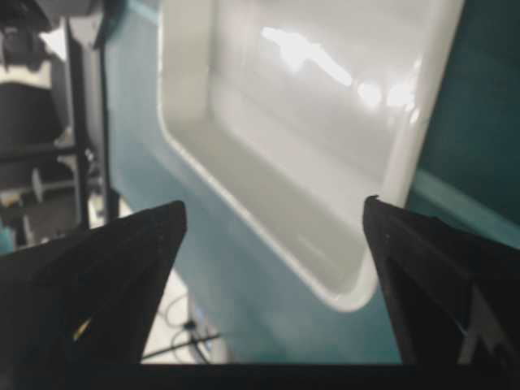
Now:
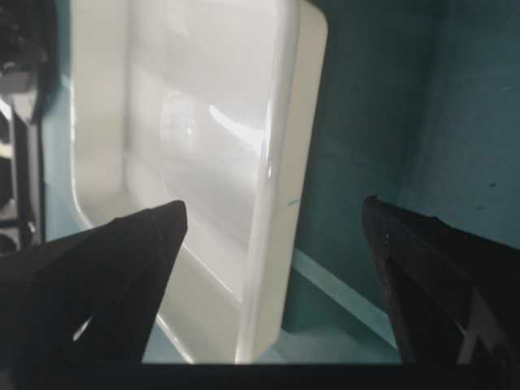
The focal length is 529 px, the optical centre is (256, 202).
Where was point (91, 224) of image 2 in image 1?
[180, 147]
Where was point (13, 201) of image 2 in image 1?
[70, 129]
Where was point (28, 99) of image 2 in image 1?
[90, 23]
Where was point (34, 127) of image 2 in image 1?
[97, 51]
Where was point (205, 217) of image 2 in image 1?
[308, 138]
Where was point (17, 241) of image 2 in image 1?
[75, 169]
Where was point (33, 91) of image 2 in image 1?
[98, 14]
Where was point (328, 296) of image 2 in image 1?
[453, 212]
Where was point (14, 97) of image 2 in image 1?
[71, 20]
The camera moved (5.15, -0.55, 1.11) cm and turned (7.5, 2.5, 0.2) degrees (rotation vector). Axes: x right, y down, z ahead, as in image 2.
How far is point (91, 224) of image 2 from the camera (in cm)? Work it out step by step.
Match in image 1: (180, 147)
Lens distortion: small
Without the rotation = (180, 147) rotated by (-7.5, -2.5, -0.2) degrees = (157, 217)
Parallax in x = 157 - 91 = 66 px
Pixels from centre = 157 - 256 = -99 px
Depth = (focal length * move right - pixels from centre * move ahead) / parallax = (529 * 5.15 - (-99) * 1.11) / 66 = (2724.35 - (-109.89)) / 66 = 2834.24 / 66 = 42.9 cm
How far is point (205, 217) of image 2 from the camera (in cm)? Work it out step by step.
Match in image 1: (308, 138)
Lens distortion: small
Without the rotation = (308, 138) rotated by (-7.5, -2.5, -0.2) degrees = (284, 208)
Parallax in x = 284 - 205 = 79 px
Pixels from centre = 284 - 256 = 28 px
Depth = (focal length * move right - pixels from centre * move ahead) / parallax = (529 * 5.15 - 28 * 1.11) / 79 = (2724.35 - 31.08) / 79 = 2693.27 / 79 = 34.1 cm
